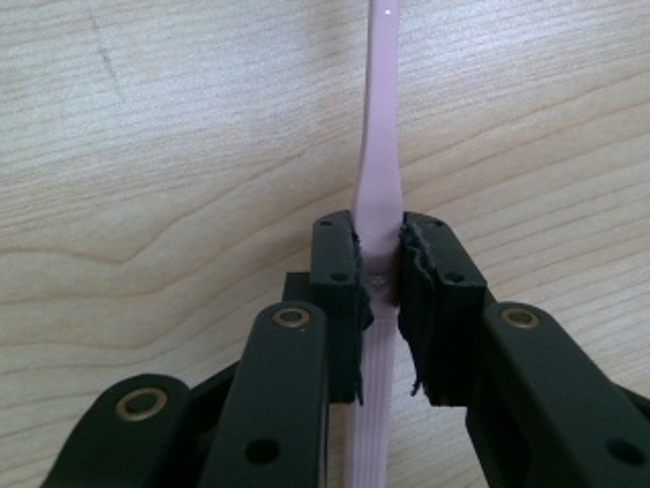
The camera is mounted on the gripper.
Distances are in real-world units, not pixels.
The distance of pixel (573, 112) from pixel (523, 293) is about 5.7 centimetres.
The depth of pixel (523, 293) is 13.7 centimetres.
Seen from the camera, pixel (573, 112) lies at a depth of 13.0 centimetres.
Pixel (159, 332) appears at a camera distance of 12.5 centimetres.
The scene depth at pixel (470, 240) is 13.2 centimetres.
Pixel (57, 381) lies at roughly 12.3 centimetres from the camera.
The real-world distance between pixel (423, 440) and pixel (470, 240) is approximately 6.6 centimetres.
